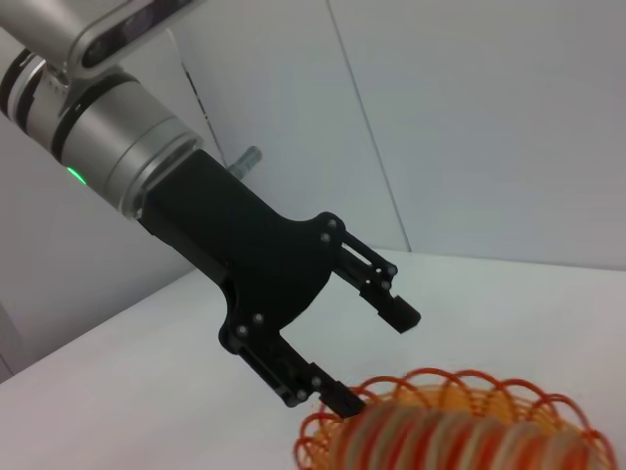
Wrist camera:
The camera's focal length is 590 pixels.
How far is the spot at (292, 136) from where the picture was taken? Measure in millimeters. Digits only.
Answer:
800
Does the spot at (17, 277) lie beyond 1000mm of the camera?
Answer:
no
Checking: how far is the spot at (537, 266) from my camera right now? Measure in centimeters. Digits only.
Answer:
57.8
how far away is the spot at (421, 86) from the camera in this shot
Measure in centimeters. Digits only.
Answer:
57.6
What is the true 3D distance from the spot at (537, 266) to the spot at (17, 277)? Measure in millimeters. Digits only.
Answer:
713
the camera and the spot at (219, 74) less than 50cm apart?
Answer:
no
